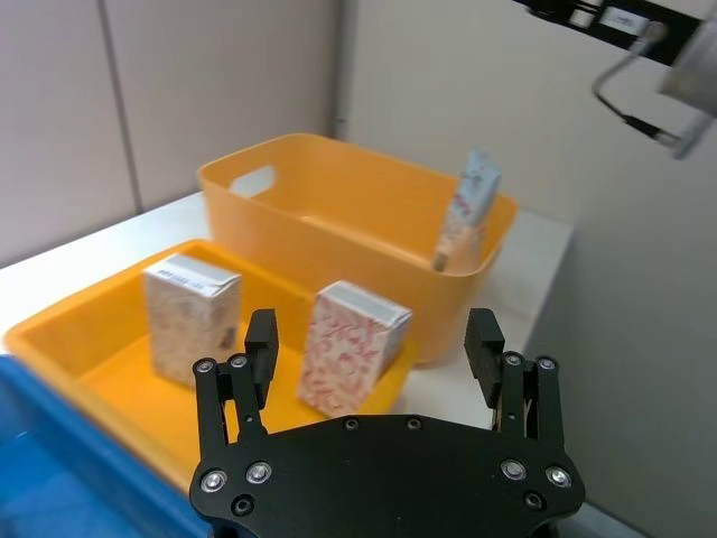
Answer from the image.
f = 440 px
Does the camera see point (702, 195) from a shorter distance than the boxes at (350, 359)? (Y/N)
N
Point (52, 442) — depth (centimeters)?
26.7 cm
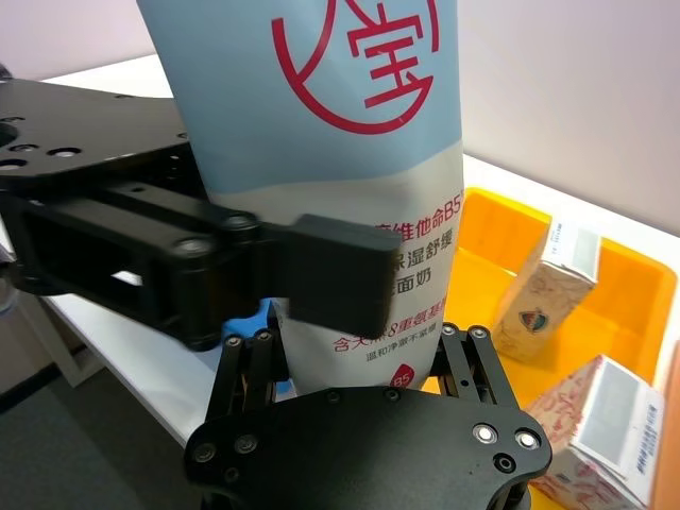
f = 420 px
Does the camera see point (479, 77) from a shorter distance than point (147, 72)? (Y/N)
Y
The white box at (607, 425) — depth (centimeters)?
17.6 cm
